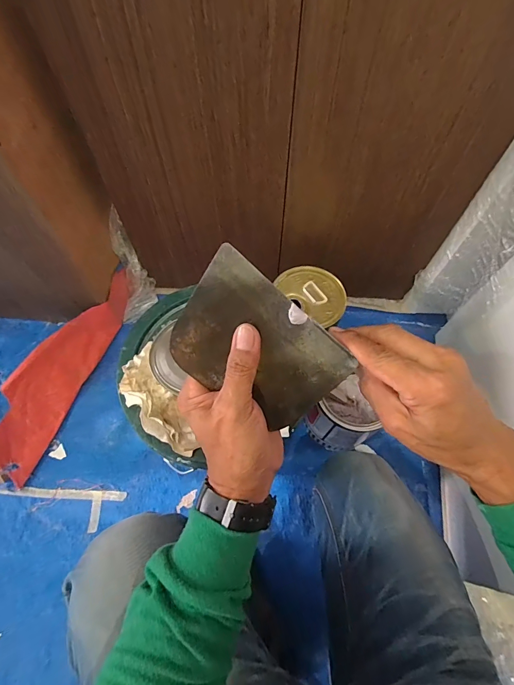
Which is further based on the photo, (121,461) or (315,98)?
(121,461)

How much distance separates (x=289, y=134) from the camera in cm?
57.6

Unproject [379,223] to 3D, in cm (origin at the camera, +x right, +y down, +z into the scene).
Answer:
(26.0, -25.3, 74.9)

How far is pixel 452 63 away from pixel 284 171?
0.28 m

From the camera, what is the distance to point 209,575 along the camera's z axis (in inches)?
10.11

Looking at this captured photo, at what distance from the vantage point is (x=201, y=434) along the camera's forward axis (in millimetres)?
277

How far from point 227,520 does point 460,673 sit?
357 millimetres

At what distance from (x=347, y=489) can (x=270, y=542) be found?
0.929 ft

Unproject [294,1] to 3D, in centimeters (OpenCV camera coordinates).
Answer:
(4.6, -41.3, 42.8)

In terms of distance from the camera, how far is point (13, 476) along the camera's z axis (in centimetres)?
75.8

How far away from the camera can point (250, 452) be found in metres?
0.26

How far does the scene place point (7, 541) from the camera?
0.74 meters

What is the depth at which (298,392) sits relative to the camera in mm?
299

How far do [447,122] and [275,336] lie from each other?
1.681 feet

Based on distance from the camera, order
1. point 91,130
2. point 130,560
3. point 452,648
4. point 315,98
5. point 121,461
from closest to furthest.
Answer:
point 130,560 → point 452,648 → point 315,98 → point 91,130 → point 121,461

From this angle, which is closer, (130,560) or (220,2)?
(130,560)

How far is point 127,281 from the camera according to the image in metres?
0.95

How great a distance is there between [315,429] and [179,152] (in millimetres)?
612

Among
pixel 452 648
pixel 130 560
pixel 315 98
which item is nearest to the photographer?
pixel 130 560

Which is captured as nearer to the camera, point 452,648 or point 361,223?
point 452,648

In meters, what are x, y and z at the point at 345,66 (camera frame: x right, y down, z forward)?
(0.122, -0.381, 0.487)

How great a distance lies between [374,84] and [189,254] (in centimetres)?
50.5

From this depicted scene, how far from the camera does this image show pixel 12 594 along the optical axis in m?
0.69
